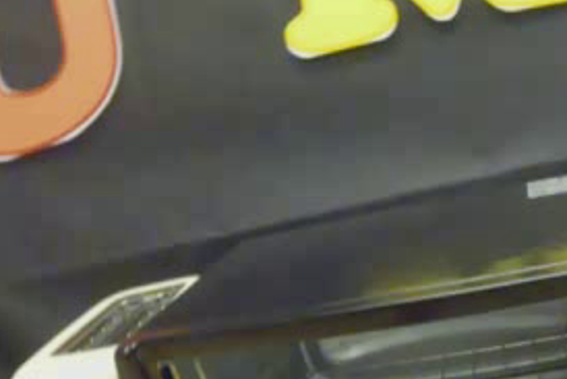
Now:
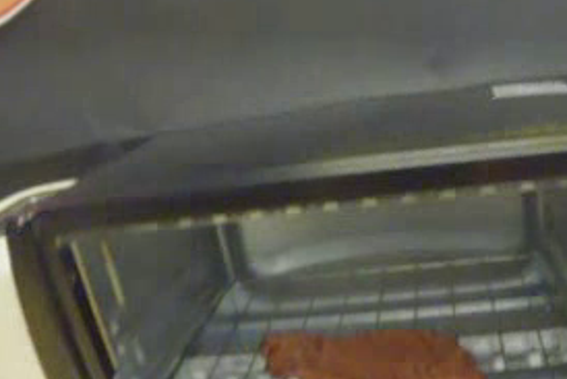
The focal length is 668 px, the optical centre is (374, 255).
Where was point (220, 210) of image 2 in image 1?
[295, 334]
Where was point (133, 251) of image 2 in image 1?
[222, 362]
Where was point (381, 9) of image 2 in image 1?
[425, 99]
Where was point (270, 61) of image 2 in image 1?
[328, 157]
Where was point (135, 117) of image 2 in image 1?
[210, 214]
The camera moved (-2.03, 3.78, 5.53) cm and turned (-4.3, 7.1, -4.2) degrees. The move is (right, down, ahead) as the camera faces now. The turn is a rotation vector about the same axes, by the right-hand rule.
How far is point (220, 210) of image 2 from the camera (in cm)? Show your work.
Same point in image 1: (295, 334)
Lens distortion: too large to triangulate
Estimated depth ≈ 26.6 cm
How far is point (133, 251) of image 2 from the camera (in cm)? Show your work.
Same point in image 1: (222, 362)
Lens distortion: too large to triangulate
Estimated depth ≈ 34.6 cm
